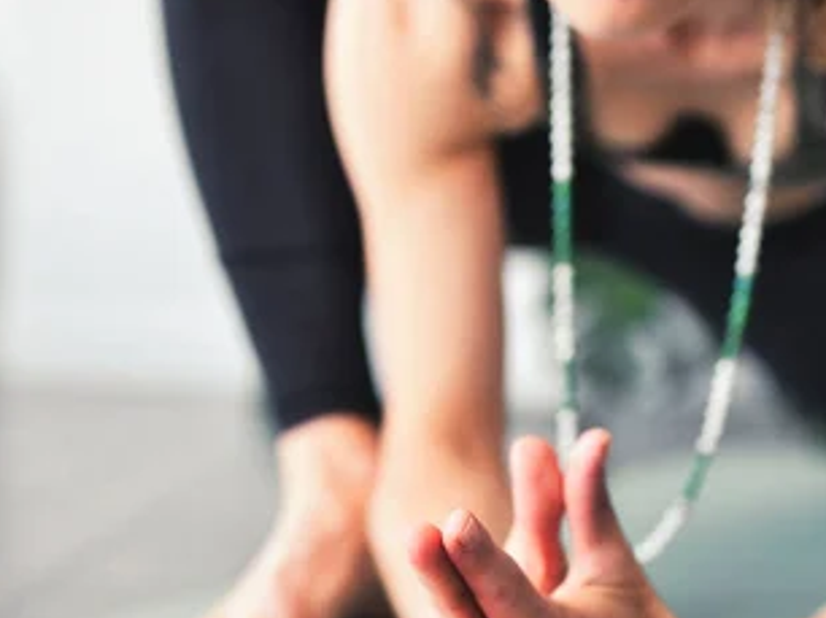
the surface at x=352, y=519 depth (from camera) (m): 1.4
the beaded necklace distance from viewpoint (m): 1.4
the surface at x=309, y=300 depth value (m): 1.5
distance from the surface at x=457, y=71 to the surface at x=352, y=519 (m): 0.3
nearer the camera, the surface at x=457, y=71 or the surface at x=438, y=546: surface at x=438, y=546
